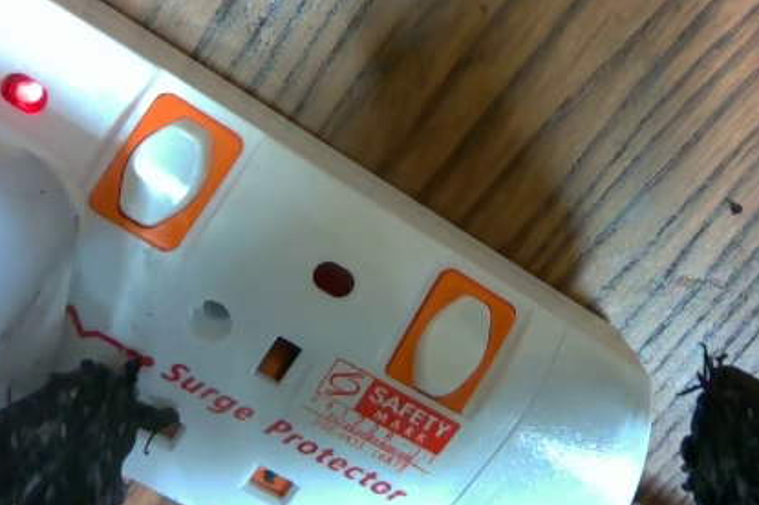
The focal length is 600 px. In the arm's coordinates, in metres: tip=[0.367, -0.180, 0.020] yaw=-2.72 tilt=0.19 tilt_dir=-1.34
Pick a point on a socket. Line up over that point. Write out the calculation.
Socket: at (310, 308)
Going straight down, the gripper lands at: (413, 372)
Offset right in the picture: about -0.018 m
Offset up in the picture: about 0.011 m
Picture right, in the arm's axes = (cos(yaw), sin(yaw)) = (cos(-2.72), sin(-2.72)) = (-0.912, -0.409)
Picture up, in the arm's axes = (-sin(yaw), cos(yaw)) = (0.409, -0.912)
Move = offset right * picture right + offset up * picture up = -0.018 * (-0.912, -0.409) + 0.011 * (0.409, -0.912) = (0.021, -0.003) m
Target = tip + move = (0.367, -0.180) + (0.021, -0.003) = (0.388, -0.183) m
Length of the move = sqrt(0.021^2 + (-0.003)^2) = 0.021 m
Lined up to begin with (within 0.02 m)? 0.021 >= 0.02, so no
